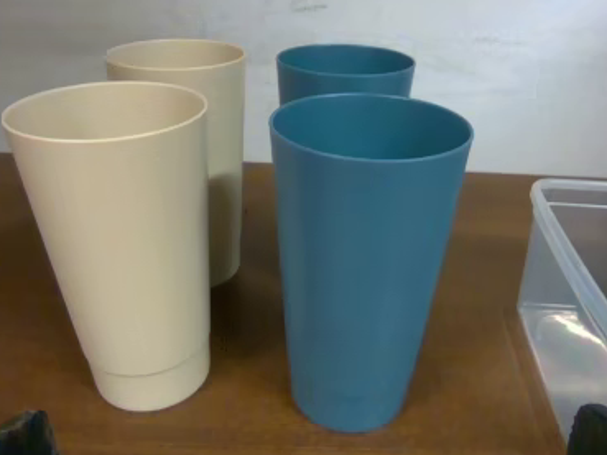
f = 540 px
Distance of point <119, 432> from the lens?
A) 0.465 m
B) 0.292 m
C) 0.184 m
B
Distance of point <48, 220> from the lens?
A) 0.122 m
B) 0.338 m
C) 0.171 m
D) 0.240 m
D
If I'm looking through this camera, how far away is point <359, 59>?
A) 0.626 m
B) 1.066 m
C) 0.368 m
C
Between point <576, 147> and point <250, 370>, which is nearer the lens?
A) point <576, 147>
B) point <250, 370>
B
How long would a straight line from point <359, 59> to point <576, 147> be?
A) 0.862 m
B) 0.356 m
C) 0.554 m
B
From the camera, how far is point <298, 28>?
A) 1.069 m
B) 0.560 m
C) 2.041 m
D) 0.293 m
B
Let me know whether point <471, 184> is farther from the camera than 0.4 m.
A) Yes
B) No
A
